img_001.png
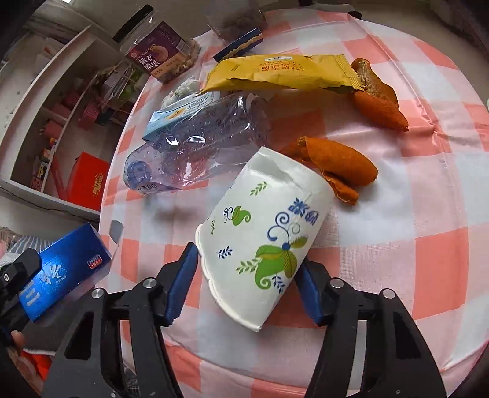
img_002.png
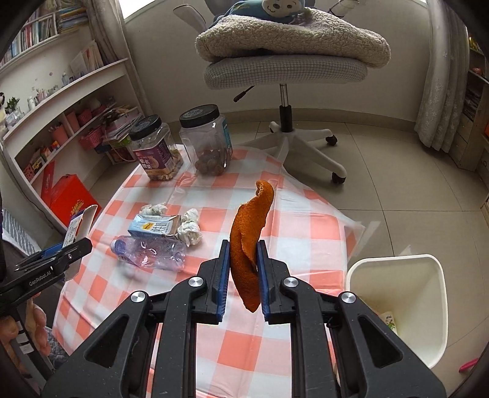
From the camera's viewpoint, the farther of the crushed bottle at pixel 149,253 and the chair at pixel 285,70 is the chair.
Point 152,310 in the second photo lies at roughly 0.06 metres from the camera.
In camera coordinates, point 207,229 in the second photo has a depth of 0.36 metres.
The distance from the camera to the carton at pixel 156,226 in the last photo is 0.35 metres.
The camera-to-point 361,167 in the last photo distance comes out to 0.77 metres.
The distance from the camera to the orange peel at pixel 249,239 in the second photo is 0.12 metres.
